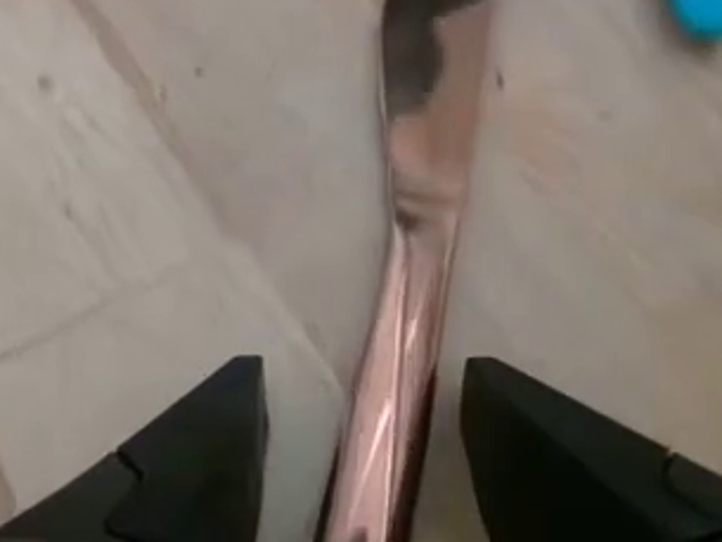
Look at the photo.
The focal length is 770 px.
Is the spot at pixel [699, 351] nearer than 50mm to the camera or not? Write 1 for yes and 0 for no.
0
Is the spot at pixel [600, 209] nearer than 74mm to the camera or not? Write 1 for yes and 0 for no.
0
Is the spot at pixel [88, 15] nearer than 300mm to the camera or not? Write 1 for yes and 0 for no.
1
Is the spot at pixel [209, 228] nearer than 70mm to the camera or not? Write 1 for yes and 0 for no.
0
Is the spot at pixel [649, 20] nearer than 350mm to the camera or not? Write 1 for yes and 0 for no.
1
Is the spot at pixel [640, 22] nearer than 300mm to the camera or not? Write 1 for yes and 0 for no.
1
